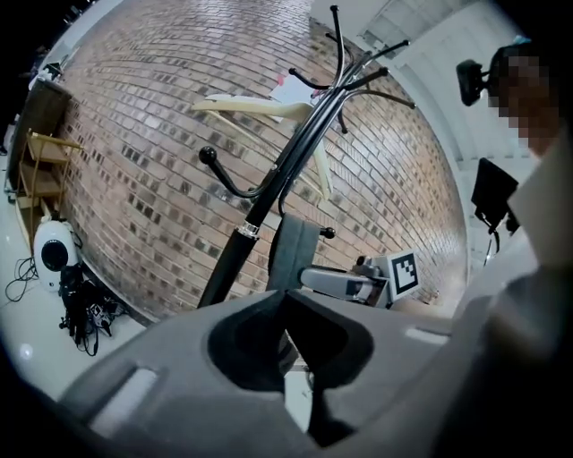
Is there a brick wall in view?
Yes, there is.
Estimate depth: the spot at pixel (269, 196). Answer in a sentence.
It's roughly 24.1 centimeters from the lens.
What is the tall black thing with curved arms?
It is a coat stand.
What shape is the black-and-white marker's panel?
The panel is roughly square.
